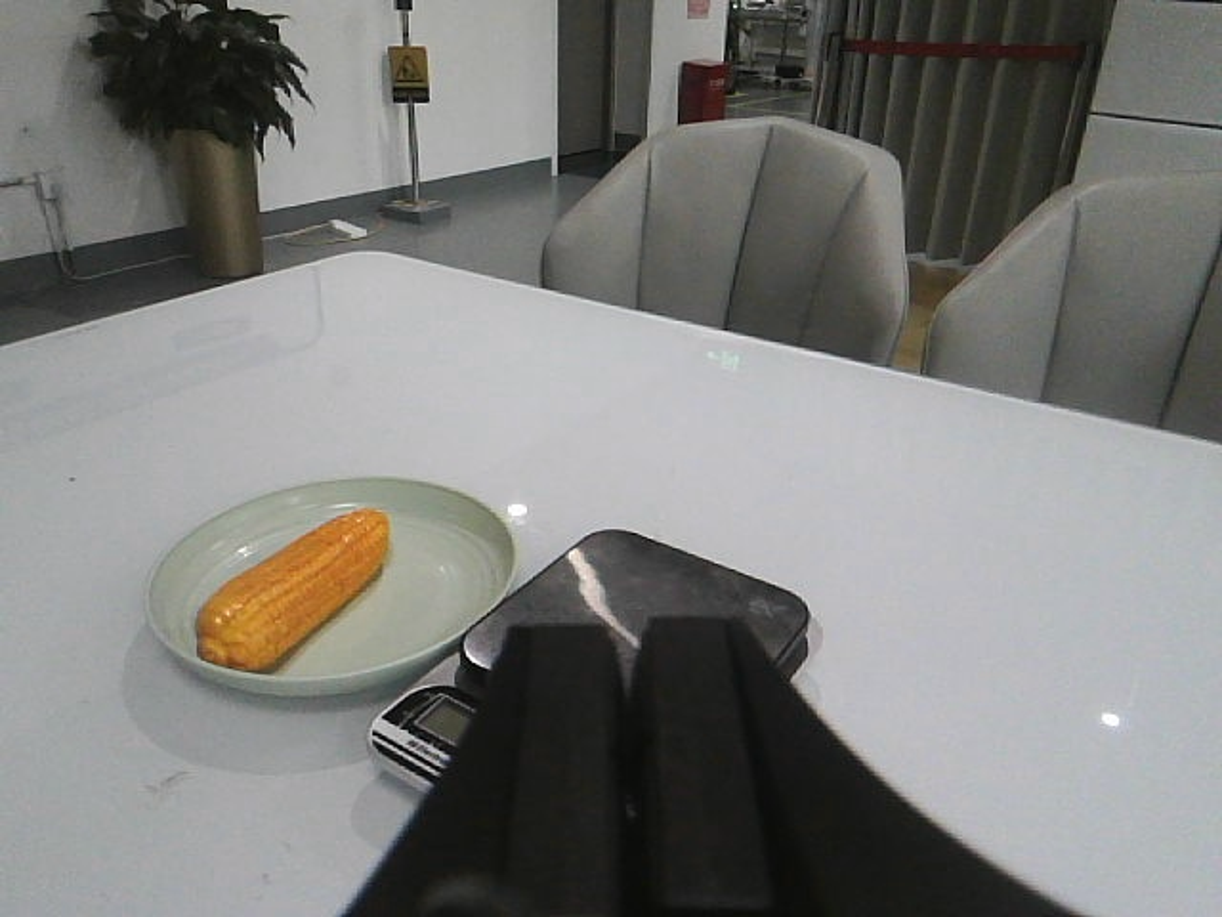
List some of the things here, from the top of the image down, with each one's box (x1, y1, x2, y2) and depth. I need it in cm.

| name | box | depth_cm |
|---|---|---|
| grey chair | [542, 118, 907, 363] | 120.7 |
| grey chair | [922, 172, 1222, 441] | 102.8 |
| light green plate | [147, 478, 516, 695] | 56.6 |
| orange corn cob | [197, 508, 390, 671] | 46.2 |
| black digital scale | [369, 529, 821, 791] | 50.0 |

